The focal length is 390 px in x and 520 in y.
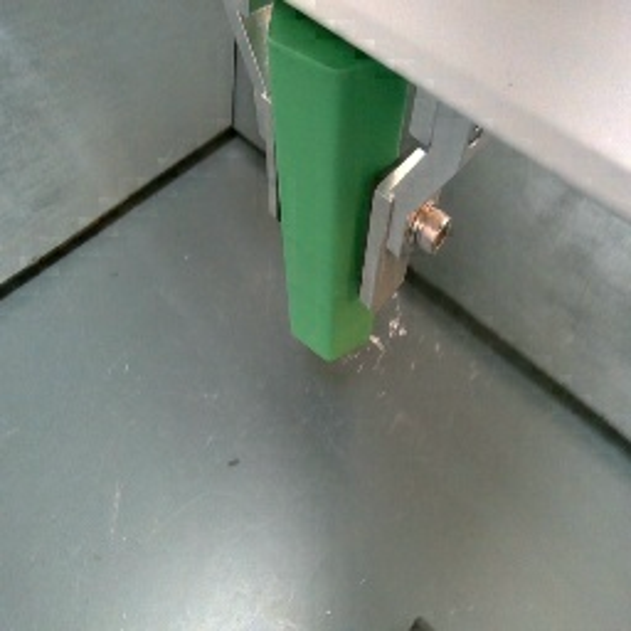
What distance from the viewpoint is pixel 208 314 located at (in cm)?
22.3

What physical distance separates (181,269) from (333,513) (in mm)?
144

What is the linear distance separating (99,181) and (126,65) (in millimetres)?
62

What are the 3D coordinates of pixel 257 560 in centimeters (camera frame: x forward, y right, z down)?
(16.1, -2.1, 7.6)

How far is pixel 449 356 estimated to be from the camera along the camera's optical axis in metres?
0.209

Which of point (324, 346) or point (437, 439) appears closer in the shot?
point (324, 346)

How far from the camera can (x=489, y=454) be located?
0.183 metres

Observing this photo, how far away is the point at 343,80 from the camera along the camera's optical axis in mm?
93

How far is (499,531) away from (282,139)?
0.495ft

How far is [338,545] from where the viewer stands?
0.163 m

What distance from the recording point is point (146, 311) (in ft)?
0.735

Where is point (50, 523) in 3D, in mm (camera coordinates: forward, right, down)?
(167, -113, 68)

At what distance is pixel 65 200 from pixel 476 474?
26.4 cm

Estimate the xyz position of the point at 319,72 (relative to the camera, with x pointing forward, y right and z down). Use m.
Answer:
(0.095, 0.003, -0.046)

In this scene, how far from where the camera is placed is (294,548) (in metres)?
0.163

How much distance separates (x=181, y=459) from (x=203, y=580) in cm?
4.3

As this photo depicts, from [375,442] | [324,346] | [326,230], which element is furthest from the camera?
[375,442]

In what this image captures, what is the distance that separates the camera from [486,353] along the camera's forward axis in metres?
0.210

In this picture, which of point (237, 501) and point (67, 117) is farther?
point (67, 117)

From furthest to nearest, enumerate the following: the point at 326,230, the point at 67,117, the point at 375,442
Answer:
the point at 67,117 → the point at 375,442 → the point at 326,230

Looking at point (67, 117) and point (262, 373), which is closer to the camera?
point (262, 373)

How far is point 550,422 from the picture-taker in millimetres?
190

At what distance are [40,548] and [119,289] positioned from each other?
11.1 cm
